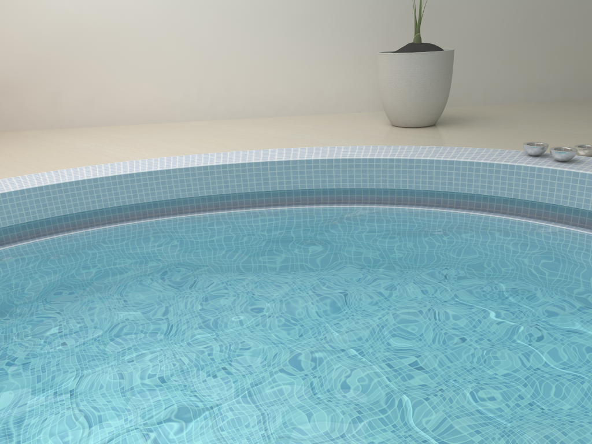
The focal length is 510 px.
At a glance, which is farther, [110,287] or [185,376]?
[110,287]

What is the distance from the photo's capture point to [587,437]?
4.69 ft

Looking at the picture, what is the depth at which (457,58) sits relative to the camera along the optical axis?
5.42 meters

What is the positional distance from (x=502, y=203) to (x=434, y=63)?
5.41ft

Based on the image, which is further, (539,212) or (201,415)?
(539,212)

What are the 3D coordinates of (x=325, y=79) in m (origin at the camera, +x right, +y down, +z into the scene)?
(0.31, -1.52, 5.47)

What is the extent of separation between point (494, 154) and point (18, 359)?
8.97 feet

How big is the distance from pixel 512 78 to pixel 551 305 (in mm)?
4087

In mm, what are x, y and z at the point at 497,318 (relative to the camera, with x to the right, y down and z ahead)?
(796, 382, 2025)

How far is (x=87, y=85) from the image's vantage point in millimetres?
5449

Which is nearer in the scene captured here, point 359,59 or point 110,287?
point 110,287

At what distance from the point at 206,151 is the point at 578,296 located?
9.28 feet

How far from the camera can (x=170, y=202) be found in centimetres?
343

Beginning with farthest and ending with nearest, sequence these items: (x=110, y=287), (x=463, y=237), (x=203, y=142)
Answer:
(x=203, y=142), (x=463, y=237), (x=110, y=287)

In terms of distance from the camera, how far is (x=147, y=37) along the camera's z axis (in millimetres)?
5294

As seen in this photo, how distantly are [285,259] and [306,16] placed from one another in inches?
136

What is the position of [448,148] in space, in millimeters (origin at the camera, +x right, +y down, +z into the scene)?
(1000, -480, 3367)

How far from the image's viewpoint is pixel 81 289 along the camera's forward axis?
2.45 meters

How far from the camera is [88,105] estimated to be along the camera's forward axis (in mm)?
5521

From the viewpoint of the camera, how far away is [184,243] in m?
2.95

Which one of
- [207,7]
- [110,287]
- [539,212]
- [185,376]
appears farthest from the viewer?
[207,7]

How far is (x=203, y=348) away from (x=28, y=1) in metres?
4.81

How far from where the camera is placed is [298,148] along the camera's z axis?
3608 mm
